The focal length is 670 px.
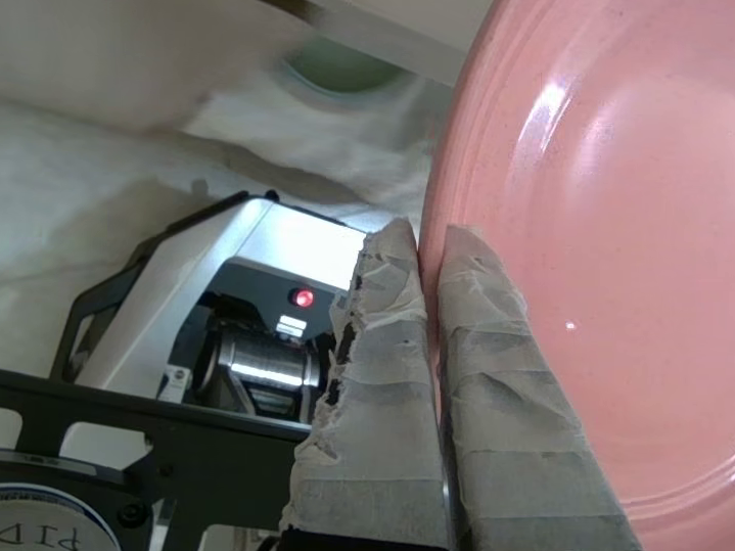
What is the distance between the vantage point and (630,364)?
0.604 ft

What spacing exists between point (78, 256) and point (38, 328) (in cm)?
12.4

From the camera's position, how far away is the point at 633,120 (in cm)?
16.7

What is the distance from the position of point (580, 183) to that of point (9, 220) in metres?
1.003

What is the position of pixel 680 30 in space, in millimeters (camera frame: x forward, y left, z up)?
(161, -76, 59)

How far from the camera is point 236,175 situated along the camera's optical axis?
1.093 meters

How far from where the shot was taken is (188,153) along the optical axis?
107.2 cm

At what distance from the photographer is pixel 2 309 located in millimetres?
992

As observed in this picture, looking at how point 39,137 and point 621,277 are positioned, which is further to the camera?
point 39,137

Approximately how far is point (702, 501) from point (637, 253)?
82mm

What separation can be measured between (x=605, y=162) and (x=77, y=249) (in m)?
0.995

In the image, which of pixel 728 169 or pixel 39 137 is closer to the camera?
pixel 728 169

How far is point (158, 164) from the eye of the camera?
1055 millimetres

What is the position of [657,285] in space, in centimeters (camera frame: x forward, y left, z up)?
(18.1, -7.9, -0.3)

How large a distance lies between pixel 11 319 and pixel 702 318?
3.373 ft

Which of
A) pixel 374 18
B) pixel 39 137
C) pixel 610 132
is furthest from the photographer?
pixel 39 137

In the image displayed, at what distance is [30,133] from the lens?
97.9cm

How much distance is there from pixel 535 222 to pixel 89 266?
989mm

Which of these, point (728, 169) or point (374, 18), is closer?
point (728, 169)

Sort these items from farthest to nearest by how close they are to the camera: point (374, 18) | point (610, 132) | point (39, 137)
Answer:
point (39, 137)
point (374, 18)
point (610, 132)

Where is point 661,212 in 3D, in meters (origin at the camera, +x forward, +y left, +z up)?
(0.177, -0.078, 0.017)

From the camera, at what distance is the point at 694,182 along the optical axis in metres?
0.178

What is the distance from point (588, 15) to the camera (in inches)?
5.81
